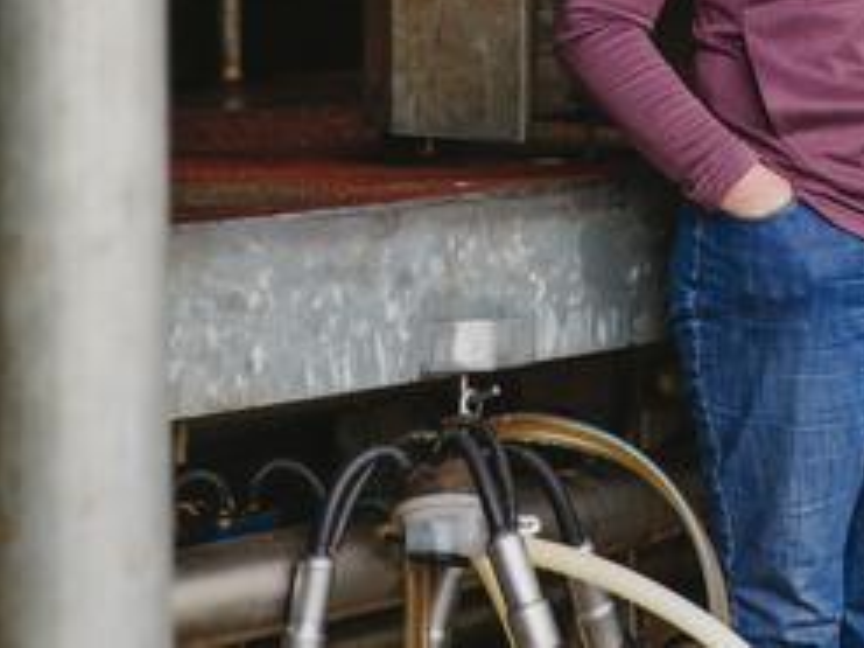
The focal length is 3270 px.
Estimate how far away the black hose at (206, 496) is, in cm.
495.1
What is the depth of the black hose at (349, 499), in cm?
434.8
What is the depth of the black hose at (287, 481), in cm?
493.8
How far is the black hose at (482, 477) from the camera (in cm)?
429.7
